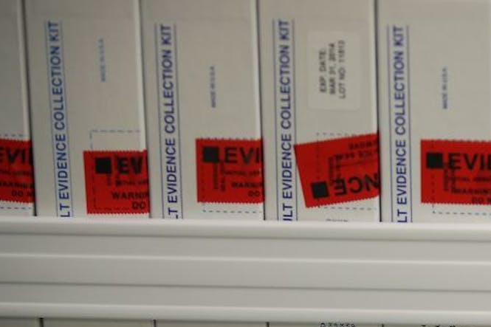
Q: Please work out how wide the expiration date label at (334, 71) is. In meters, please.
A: ~0.03 meters
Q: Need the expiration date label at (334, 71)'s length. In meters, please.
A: ~0.04 meters
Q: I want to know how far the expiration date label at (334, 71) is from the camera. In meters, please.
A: ~1.26 meters
